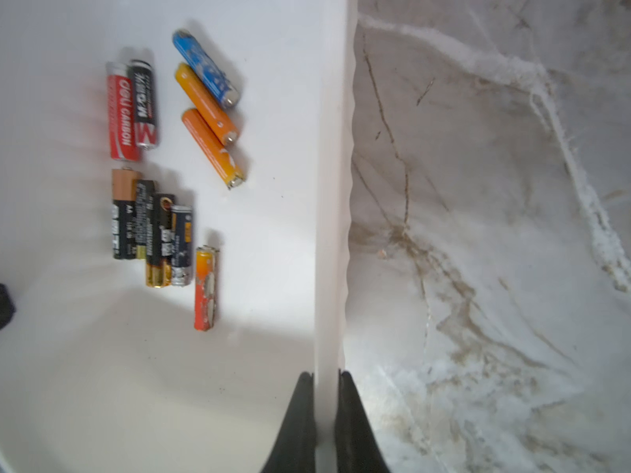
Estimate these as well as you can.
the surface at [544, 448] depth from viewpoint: 15.0 centimeters
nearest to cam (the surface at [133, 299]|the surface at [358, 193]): the surface at [358, 193]
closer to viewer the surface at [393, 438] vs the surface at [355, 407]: the surface at [355, 407]
